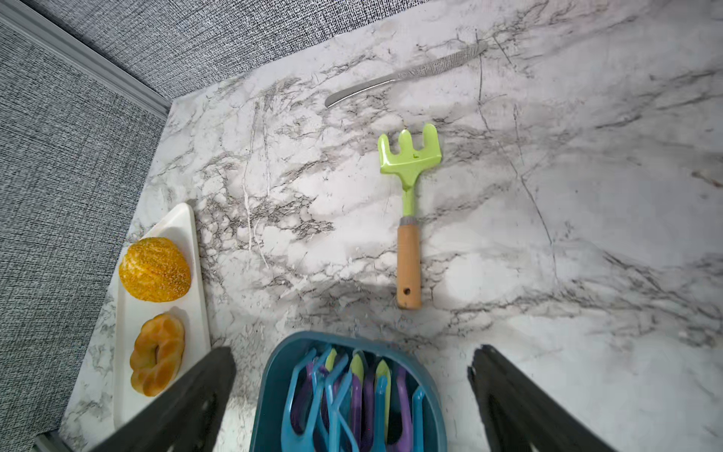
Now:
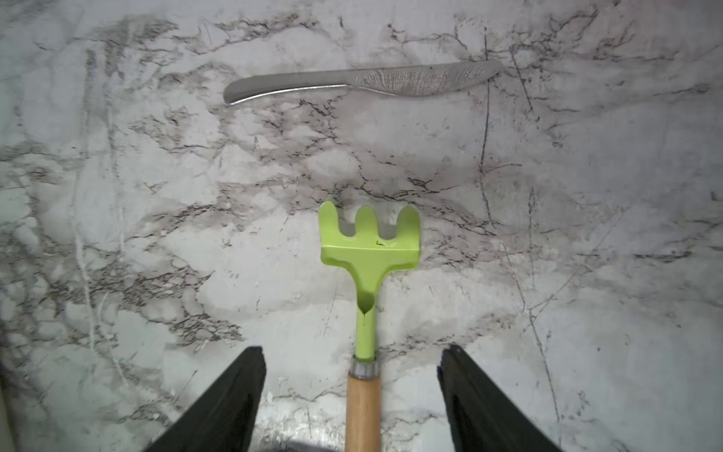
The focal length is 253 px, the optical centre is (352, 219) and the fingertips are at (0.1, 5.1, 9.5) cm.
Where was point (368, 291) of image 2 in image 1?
[409, 185]
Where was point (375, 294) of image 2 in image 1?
[414, 186]
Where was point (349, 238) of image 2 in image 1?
[396, 155]
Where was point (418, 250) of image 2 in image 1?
[441, 156]
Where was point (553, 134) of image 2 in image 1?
[526, 72]
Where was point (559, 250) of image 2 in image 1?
[538, 136]
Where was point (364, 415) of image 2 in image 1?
[407, 246]
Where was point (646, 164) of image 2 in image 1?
[595, 71]
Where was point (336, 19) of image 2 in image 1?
[386, 50]
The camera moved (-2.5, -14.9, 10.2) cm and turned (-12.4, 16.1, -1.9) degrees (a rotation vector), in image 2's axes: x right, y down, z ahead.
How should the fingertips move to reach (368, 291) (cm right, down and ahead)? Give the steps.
In image 1: (409, 185)
Lens distortion: small
Corrected for the turn = (409, 185) rotated by (12.4, -16.1, 1.9) degrees = (340, 129)
Disparity in y = 129 - 291 = -162 px
Pixels from centre = 129 - 219 = -90 px
Depth = (focal length * move down - pixels from centre * move ahead) / disparity = (253 * (-14.9) - (-90) * 10.2) / (-162) = (-3769.7 - (-918)) / (-162) = -2851.7 / (-162) = 17.6 cm
Right of the camera ≈ 1.1 cm
Down from the camera ≈ 4.7 cm
Offset = (right, down, depth) - fingertips = (1.1, 4.7, 17.6) - (0.1, 5.1, 9.5) = (1.0, -0.4, 8.1) cm
Between the fingers? no
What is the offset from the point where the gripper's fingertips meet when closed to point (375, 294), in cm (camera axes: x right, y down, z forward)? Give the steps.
In image 1: (414, 186)
Lens distortion: small
Corrected for the turn = (414, 186) rotated by (12.4, -16.1, 1.9) degrees = (345, 130)
Disparity in y = 130 - 294 = -164 px
Pixels from centre = 130 - 219 = -89 px
Depth = (focal length * move down - pixels from centre * move ahead) / disparity = (253 * (-14.9) - (-89) * 10.2) / (-164) = (-3769.7 - (-907.8)) / (-164) = -2861.9 / (-164) = 17.5 cm
Right of the camera ≈ 1.6 cm
Down from the camera ≈ 4.8 cm
Offset = (right, down, depth) - fingertips = (1.6, 4.8, 17.5) - (0.1, 5.1, 9.5) = (1.5, -0.3, 8.0) cm
Between the fingers? no
